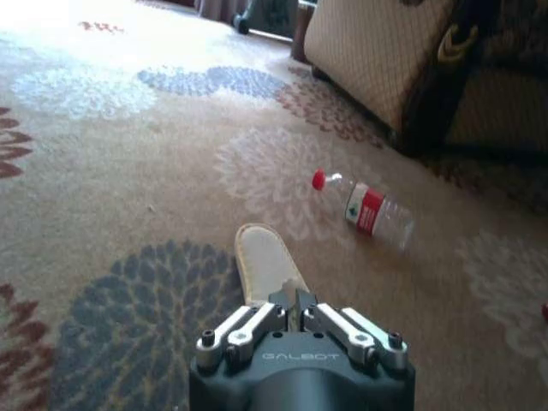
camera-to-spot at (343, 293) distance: 42 cm
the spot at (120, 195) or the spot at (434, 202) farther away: the spot at (434, 202)
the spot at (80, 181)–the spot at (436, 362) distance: 59 cm
